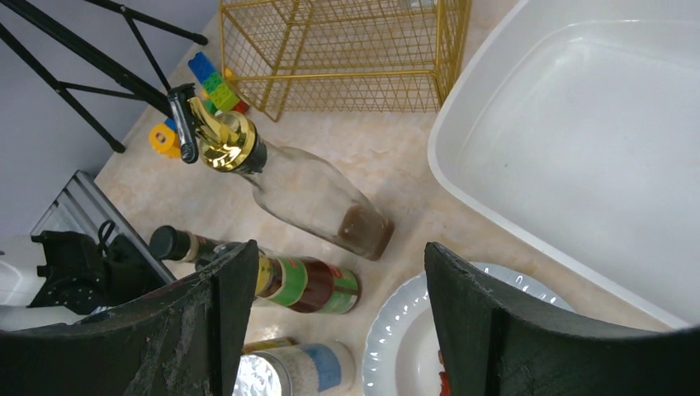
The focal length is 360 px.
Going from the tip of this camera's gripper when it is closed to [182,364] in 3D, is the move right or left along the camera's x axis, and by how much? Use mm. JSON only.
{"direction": "left", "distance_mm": 34}

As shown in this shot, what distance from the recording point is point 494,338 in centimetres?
7.9

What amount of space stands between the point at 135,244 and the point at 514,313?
61.6 centimetres

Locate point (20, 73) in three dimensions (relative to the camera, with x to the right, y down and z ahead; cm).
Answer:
(-51.1, -19.7, 54.7)

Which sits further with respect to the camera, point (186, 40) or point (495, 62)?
point (186, 40)

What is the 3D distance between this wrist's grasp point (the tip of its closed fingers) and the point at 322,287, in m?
0.186

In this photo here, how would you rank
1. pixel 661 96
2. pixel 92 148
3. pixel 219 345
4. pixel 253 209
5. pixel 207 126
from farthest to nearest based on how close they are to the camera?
pixel 92 148, pixel 253 209, pixel 661 96, pixel 207 126, pixel 219 345

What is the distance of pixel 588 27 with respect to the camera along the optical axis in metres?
0.388

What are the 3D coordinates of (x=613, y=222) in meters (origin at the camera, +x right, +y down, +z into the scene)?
(0.253, 0.021, 0.339)

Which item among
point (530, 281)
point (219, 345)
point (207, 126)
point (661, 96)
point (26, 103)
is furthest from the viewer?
point (26, 103)

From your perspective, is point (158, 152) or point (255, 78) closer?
point (255, 78)

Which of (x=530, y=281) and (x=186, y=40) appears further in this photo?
(x=186, y=40)

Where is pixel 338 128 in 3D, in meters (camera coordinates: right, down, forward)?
(-0.017, -0.099, 0.491)

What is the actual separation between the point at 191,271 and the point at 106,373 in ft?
1.645

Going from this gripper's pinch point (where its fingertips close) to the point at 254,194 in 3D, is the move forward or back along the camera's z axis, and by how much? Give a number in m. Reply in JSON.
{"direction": "forward", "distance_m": 0.104}

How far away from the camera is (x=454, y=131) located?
372mm

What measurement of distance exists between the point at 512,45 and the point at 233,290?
1.279 ft

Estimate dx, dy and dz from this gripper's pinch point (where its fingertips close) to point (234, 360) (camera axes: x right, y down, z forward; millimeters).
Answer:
(-34, 33, -31)

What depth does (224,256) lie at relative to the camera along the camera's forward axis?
12.0 centimetres

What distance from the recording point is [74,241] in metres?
0.439

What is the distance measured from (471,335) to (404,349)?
0.282m

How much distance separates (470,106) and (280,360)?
307 millimetres

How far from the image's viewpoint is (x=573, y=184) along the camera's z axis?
0.362 metres

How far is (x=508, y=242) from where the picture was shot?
37.1 cm

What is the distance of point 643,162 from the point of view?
0.345 meters

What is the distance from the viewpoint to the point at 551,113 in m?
0.391

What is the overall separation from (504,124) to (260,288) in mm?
322
